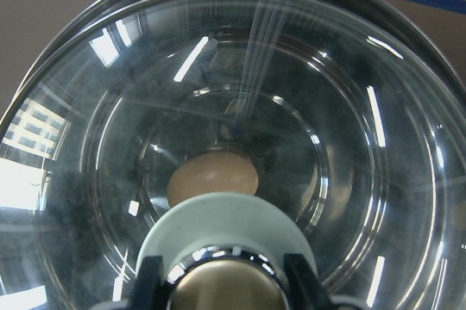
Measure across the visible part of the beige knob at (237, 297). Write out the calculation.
Actual span ≈ 3.6 cm
Edge pixels: (171, 297), (284, 297)
Apparent span = 284 - 171 = 113 px
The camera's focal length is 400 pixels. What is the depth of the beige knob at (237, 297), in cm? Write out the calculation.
Distance from the camera = focal length × actual span / apparent span = 400 × 3.6 / 113 = 12.7 cm
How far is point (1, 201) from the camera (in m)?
0.197
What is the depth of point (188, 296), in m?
0.128
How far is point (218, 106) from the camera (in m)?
0.245
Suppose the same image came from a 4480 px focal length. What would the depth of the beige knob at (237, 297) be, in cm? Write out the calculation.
Distance from the camera = focal length × actual span / apparent span = 4480 × 3.6 / 113 = 142.7 cm
